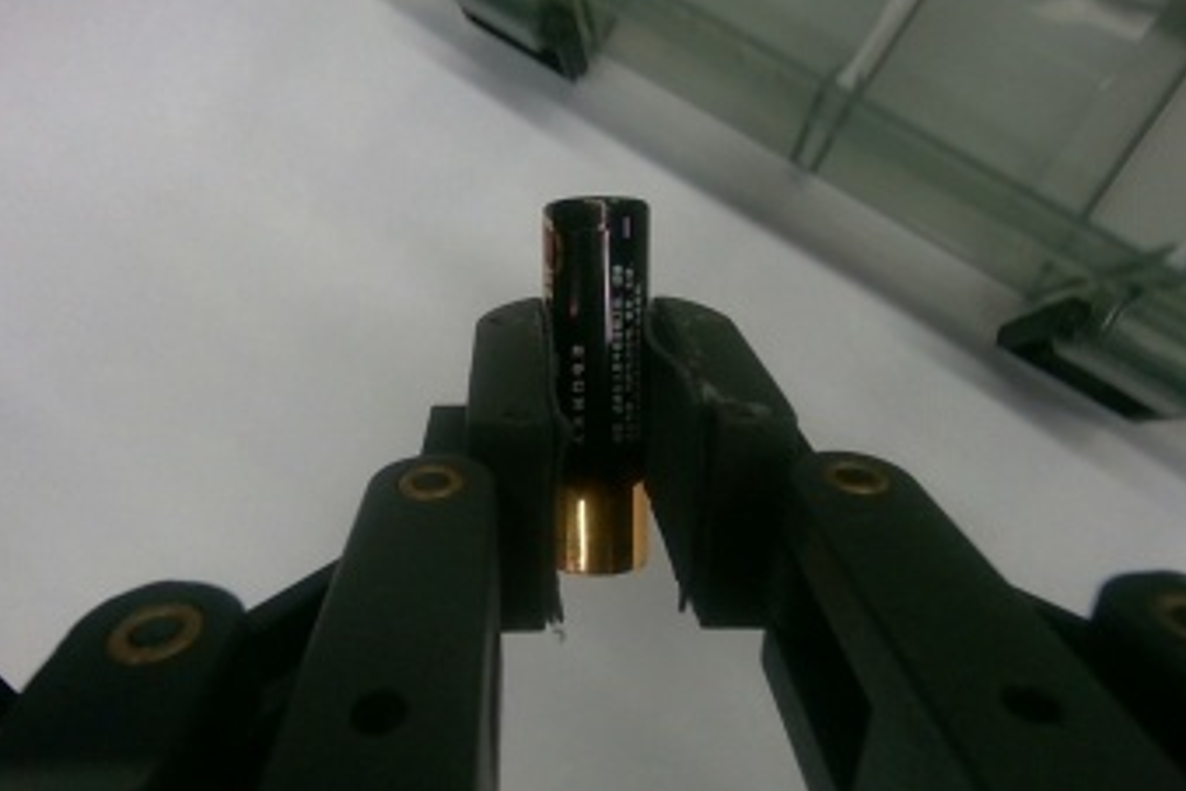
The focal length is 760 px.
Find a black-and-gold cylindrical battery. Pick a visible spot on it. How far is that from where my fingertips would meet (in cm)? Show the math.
Where the fingertips would meet: at (601, 425), depth ≈ 11.2 cm
Black-and-gold cylindrical battery: at (596, 229), depth ≈ 8.4 cm
Forward = object depth - fingertip depth = 8.4 - 11.2 = -2.8 cm
Right of the fingertips ≈ -0.3 cm
Down from the fingertips ≈ -2.3 cm
Straight-line distance = √(forward² + right² + down²) = √((-2.8)² + (-0.3)² + (-2.3)²) = 3.6 cm
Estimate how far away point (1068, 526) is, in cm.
13.7
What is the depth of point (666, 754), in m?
0.150
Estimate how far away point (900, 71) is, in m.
0.142
